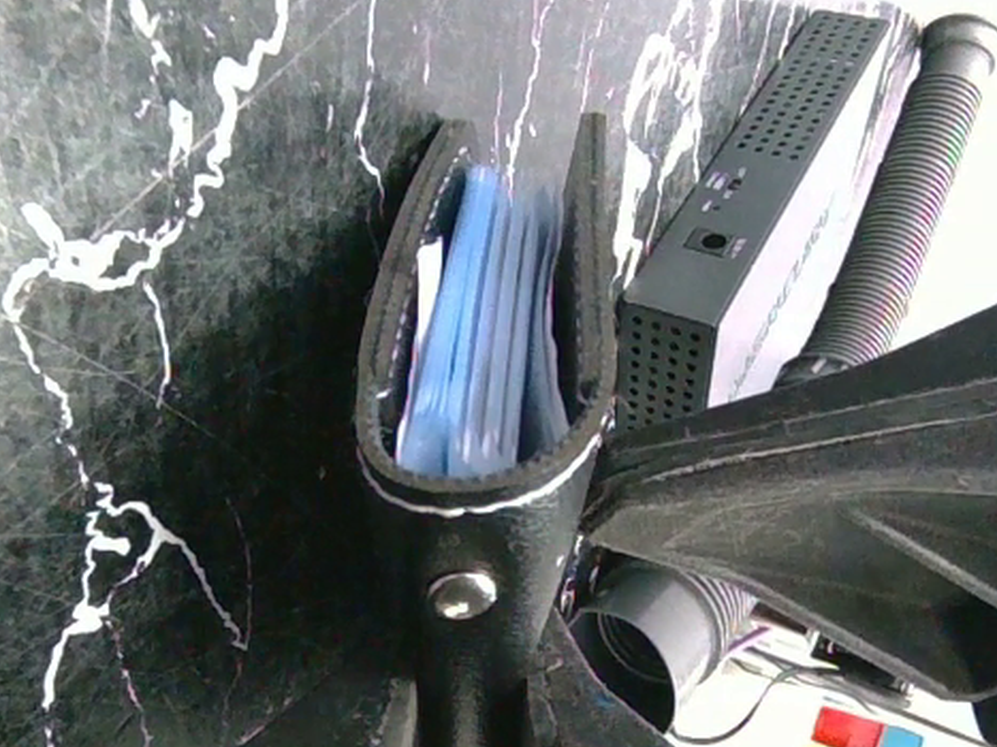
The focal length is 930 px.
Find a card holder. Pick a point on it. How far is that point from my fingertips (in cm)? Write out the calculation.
Where the fingertips would meet: at (472, 616), depth ~ 14.9 cm
Card holder: at (475, 534), depth ~ 8.6 cm
Ahead = object depth - fingertip depth = 8.6 - 14.9 = -6.3 cm
Right of the fingertips ~ 0.1 cm
Down from the fingertips ~ -1.5 cm
Distance = sqrt(ahead**2 + right**2 + down**2) = sqrt((-6.3)**2 + 0.1**2 + (-1.5)**2) = 6.5 cm
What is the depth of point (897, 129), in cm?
57.3
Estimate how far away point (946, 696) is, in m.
0.157
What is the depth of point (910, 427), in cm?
12.5
